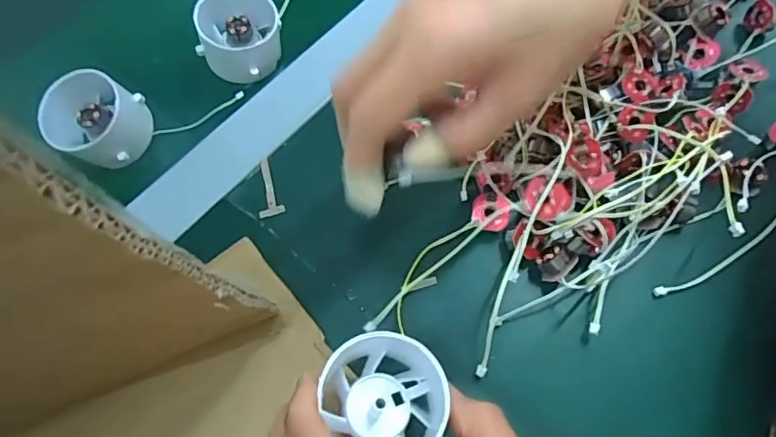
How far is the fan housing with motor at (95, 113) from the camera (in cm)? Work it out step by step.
Opposite edges: (37, 120), (154, 120)
Real size ≈ 7.0 cm
Size in pixels = 154 - 37 = 117 px
Focal length ≈ 520 px
Distance = focal length * real size / size in pixels = 520 * 7.0 / 117 = 31.1 cm
